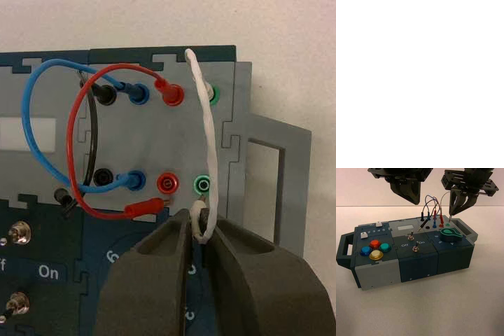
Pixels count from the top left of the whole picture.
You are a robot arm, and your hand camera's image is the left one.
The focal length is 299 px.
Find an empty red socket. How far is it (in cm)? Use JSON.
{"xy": [167, 182], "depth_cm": 19.4}
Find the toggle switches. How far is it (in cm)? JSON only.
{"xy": [19, 233], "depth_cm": 21.3}
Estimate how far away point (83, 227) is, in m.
0.210
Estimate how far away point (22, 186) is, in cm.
22.0
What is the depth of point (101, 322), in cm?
6.9
